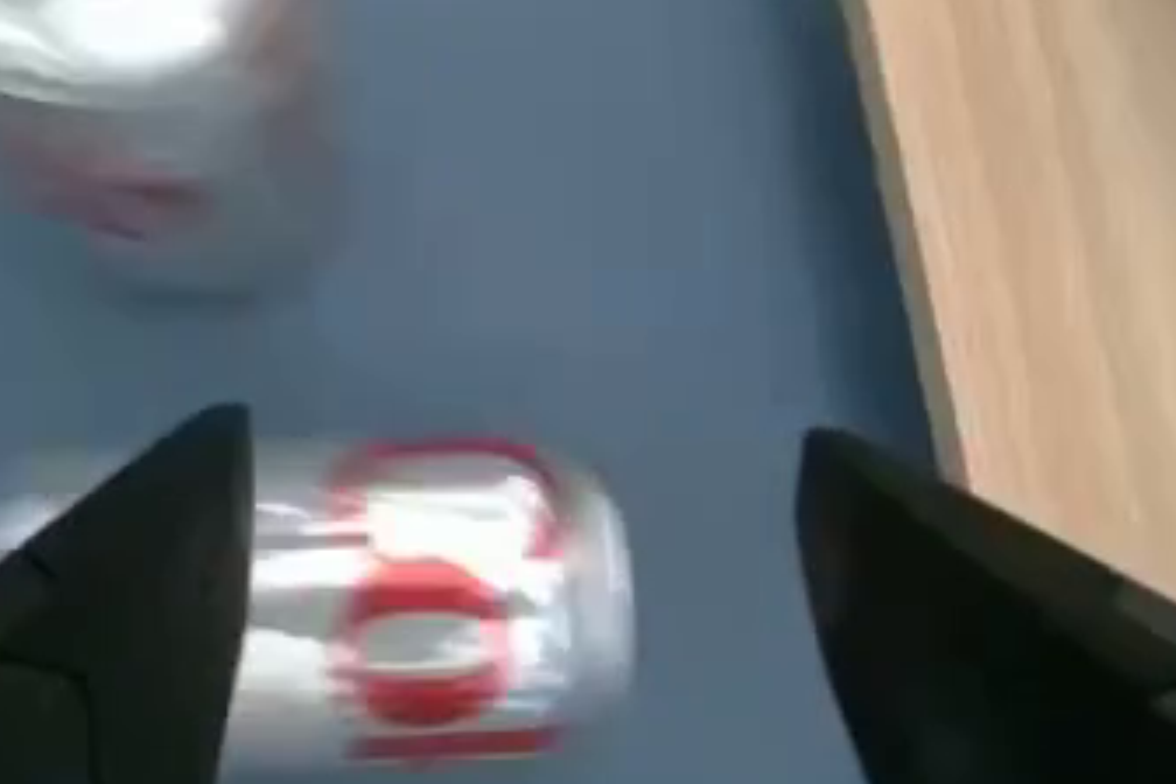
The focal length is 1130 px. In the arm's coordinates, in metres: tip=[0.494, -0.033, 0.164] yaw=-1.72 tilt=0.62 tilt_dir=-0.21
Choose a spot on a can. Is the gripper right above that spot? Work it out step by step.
Can: at (393, 600)
Where the gripper would land: (476, 534)
Offset right in the image ≈ -0.015 m
Offset up in the image ≈ -0.012 m
Image right, in the arm's axes = (cos(yaw), sin(yaw)) = (cos(-1.72), sin(-1.72)) = (-0.149, -0.989)
Image up, in the arm's axes = (-sin(yaw), cos(yaw)) = (0.989, -0.149)
Move = offset right × image right + offset up × image up = -0.015 × (-0.149, -0.989) + (-0.012) × (0.989, -0.149) = (-0.010, 0.017) m
Goal = tip + move = (0.494, -0.033) + (-0.010, 0.017) = (0.484, -0.016) m
Distance to move = √((-0.010)² + 0.017²) = 0.01972 m
Lined up (within 0.02 m)? 0.01972 < 0.02, so yes
